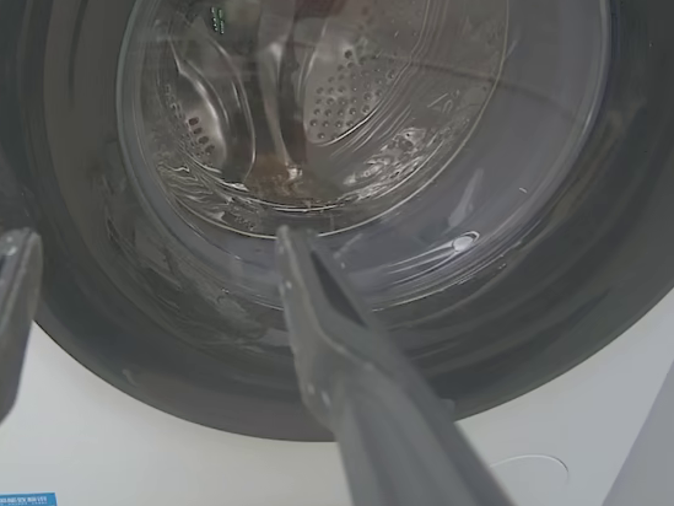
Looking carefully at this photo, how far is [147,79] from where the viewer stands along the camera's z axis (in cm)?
36.6

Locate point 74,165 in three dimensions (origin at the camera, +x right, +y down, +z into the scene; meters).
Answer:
(-0.155, -0.052, 0.336)

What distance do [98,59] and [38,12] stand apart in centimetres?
4.4

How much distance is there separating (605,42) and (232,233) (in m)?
0.265

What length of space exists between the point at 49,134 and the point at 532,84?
320mm

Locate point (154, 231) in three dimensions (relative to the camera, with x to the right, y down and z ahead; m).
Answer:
(-0.120, -0.013, 0.390)

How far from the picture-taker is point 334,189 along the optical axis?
1.582 feet

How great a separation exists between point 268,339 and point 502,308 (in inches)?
6.64

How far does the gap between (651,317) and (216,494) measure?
0.396 m

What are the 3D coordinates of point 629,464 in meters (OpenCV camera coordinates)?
(0.331, 0.245, 0.817)

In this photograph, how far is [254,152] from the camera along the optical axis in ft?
1.465

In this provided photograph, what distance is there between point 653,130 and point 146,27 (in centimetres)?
32.2

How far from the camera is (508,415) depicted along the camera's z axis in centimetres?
58.6

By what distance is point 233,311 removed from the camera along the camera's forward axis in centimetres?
43.0

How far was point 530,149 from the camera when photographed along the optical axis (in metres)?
0.457

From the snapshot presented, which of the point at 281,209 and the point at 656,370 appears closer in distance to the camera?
the point at 281,209

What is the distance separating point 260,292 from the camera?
0.443 metres

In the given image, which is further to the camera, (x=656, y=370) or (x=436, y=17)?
(x=656, y=370)

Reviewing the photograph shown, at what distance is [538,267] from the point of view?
470mm

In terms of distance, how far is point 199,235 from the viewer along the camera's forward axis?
423 millimetres
